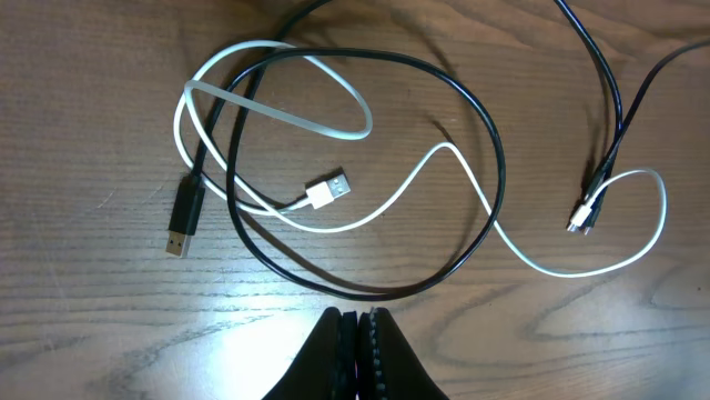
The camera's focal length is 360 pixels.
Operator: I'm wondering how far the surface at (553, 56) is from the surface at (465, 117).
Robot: 85 mm
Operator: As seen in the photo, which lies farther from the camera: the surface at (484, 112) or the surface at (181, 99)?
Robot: The surface at (484, 112)
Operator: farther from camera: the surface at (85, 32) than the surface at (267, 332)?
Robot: No
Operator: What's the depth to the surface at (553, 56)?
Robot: 263 mm
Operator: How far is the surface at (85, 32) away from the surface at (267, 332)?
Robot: 197 mm
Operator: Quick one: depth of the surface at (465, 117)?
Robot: 251 mm
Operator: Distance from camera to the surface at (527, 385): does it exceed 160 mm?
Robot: Yes
